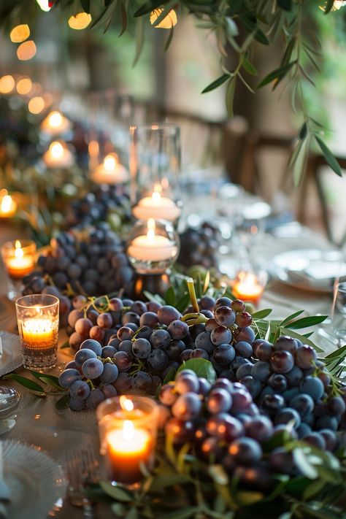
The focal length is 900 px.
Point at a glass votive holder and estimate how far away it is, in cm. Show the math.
Location: (128, 436)
Edges: (126, 485), (129, 395)
Size in pixels = sqrt((129 - 126)^2 + (485 - 395)^2) = 90 px
Physical size ≈ 6.8 cm
Distance = focal length * physical size / size in pixels = 900 * 6.8 / 90 = 68.0 cm
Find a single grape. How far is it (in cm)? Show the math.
Location: (245, 450)
Edges: (228, 447), (261, 454)
Size in pixels = sqrt((261 - 228)^2 + (454 - 447)^2) = 34 px
Physical size ≈ 2.4 cm
Distance = focal length * physical size / size in pixels = 900 * 2.4 / 34 = 63.5 cm
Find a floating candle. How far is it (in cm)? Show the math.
Location: (152, 246)
Edges: (129, 244), (176, 247)
Size in pixels = sqrt((176 - 129)^2 + (247 - 244)^2) = 47 px
Physical size ≈ 5.3 cm
Distance = focal length * physical size / size in pixels = 900 * 5.3 / 47 = 101.5 cm
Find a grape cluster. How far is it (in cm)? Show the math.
Location: (233, 428)
Edges: (159, 396), (333, 450)
Size in pixels = sqrt((333 - 159)^2 + (450 - 396)^2) = 182 px
Physical size ≈ 13.7 cm
Distance = focal length * physical size / size in pixels = 900 * 13.7 / 182 = 67.7 cm
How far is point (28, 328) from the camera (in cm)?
90.3
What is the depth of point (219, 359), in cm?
78.5
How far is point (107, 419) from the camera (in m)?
0.683
